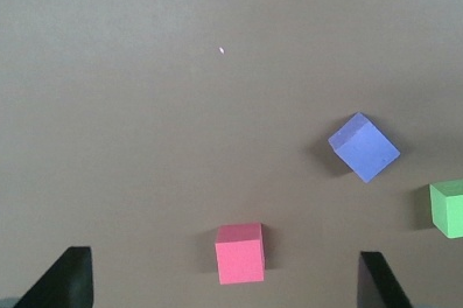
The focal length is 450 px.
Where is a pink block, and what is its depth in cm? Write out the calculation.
Pixel: (239, 244)
Edge pixels: (237, 224), (242, 281)
Span in the image = sqrt((242 - 237)^2 + (281 - 224)^2) = 57 px
Physical span: about 7.8 cm
Depth = focal length * physical span / span in the image = 450 * 7.8 / 57 = 61.6 cm
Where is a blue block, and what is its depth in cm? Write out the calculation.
Pixel: (360, 145)
Edge pixels: (343, 127), (384, 168)
Span in the image = sqrt((384 - 343)^2 + (168 - 127)^2) = 58 px
Physical span: about 7.6 cm
Depth = focal length * physical span / span in the image = 450 * 7.6 / 58 = 59.0 cm
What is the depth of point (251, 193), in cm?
65.2
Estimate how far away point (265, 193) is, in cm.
65.2
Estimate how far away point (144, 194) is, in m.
0.65
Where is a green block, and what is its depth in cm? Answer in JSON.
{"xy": [462, 202], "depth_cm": 58.9}
